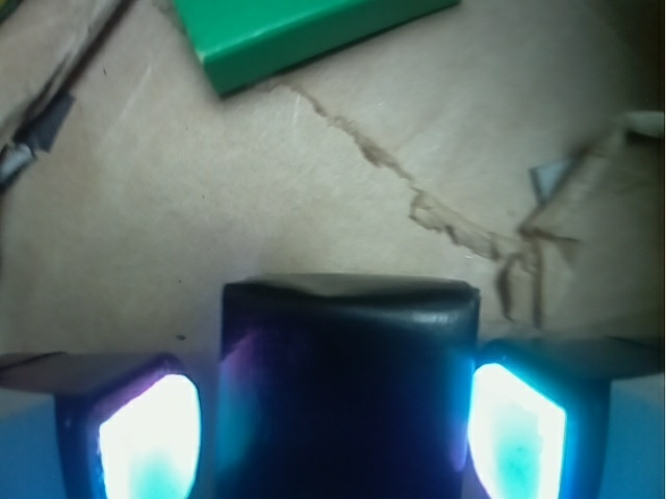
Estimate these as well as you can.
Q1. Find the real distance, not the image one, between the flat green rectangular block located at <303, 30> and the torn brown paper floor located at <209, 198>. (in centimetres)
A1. Close to 3.8 cm.

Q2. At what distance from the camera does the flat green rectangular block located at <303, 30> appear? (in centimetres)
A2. It's roughly 6.2 cm from the lens.

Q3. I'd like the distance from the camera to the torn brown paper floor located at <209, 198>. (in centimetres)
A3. It's roughly 7.4 cm from the lens.

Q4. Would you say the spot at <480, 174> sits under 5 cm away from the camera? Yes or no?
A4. No

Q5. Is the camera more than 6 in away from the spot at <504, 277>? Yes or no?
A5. No

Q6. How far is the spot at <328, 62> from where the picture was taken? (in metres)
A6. Maybe 0.075 m.

